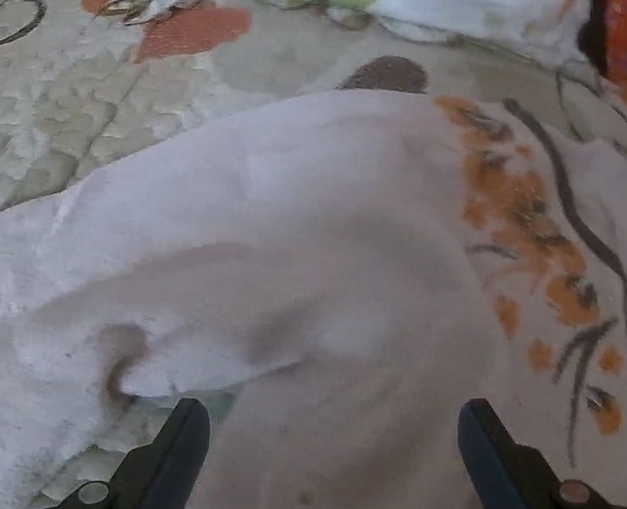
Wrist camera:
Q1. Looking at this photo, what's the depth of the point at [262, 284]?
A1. About 7.4 in from the camera.

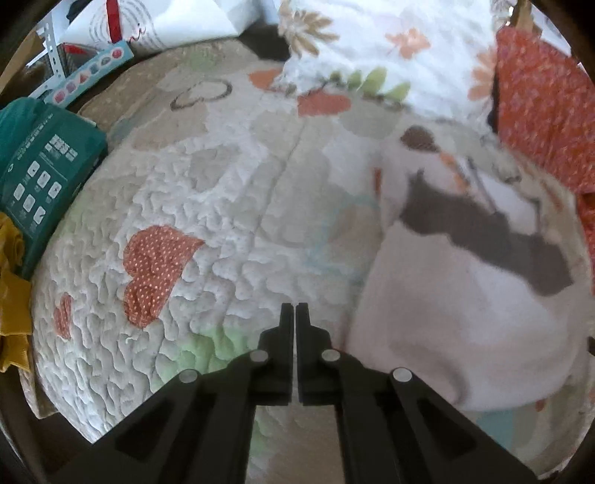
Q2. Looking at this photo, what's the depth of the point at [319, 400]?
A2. About 2.5 in from the camera.

